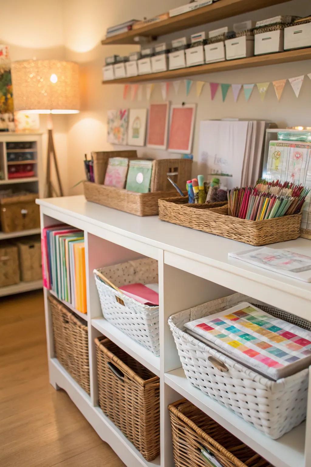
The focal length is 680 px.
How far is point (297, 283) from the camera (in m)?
1.70
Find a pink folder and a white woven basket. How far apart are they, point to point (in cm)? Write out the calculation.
Pink folder: pixel (141, 293), depth ≈ 238.2 cm
White woven basket: pixel (131, 308), depth ≈ 223.5 cm
Difference across the image ≈ 4.4 cm
Depth difference = 238.2 - 223.5 = 14.7 cm
Distance = √(difference across the image² + depth difference²) = √(4.4² + 14.7²) = 15.3 cm
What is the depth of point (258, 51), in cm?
223.4
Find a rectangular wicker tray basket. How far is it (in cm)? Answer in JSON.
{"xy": [230, 223], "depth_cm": 204.2}
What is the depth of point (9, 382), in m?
2.94
